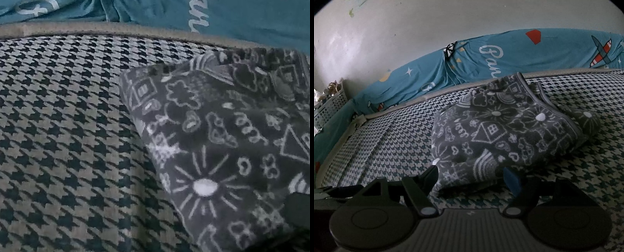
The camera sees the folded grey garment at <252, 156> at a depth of 9 inches.
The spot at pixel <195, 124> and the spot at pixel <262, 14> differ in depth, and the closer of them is the spot at pixel <195, 124>.
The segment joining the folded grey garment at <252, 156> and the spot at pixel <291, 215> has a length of 3 inches.
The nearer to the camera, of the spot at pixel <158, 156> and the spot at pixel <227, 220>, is the spot at pixel <227, 220>.
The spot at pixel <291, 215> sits 6 inches from the camera.
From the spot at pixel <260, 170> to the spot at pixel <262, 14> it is 17 inches.
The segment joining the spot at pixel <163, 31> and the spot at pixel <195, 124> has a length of 13 inches.
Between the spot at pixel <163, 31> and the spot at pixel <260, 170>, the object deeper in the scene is the spot at pixel <163, 31>.
